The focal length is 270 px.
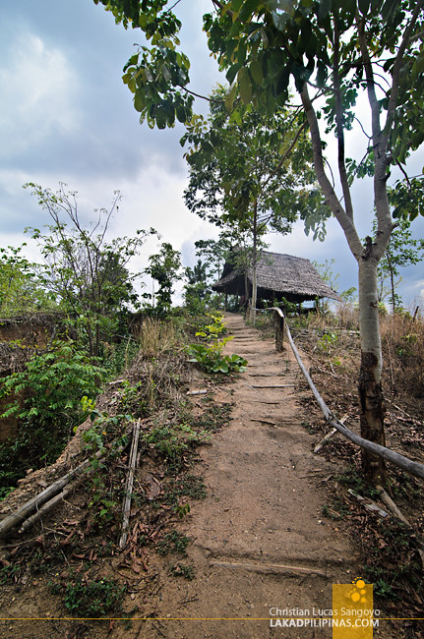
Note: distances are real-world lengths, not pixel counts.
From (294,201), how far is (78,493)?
155 inches

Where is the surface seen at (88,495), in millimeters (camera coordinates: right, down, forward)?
(-1042, 1484, 2281)

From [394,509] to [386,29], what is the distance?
4.23 m

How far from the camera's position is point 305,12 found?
1383 mm

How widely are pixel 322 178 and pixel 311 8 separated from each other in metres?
1.34

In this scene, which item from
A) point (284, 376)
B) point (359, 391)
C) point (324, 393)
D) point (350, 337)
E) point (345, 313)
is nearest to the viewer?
point (359, 391)

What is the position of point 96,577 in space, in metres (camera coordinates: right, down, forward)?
(-0.71, 1.60, 1.69)

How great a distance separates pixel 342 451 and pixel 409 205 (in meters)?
2.80

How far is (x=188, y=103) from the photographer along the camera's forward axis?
2477 millimetres

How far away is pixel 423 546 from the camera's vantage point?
1659 mm

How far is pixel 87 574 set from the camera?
1.71m

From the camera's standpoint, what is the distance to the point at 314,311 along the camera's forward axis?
10.3 meters

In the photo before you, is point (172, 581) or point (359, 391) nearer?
point (172, 581)

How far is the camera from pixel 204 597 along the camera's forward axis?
1.58 meters

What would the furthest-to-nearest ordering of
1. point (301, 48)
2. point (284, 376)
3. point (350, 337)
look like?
point (350, 337)
point (284, 376)
point (301, 48)

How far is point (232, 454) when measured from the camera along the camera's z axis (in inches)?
112

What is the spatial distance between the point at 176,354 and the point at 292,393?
2.20 m

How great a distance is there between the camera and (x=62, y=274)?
5.96m

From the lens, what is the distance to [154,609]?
4.99ft

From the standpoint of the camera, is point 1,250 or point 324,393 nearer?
point 324,393

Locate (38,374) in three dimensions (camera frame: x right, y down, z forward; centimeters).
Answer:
(-245, 77, 384)

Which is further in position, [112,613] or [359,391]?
[359,391]

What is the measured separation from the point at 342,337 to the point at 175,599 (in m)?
6.14
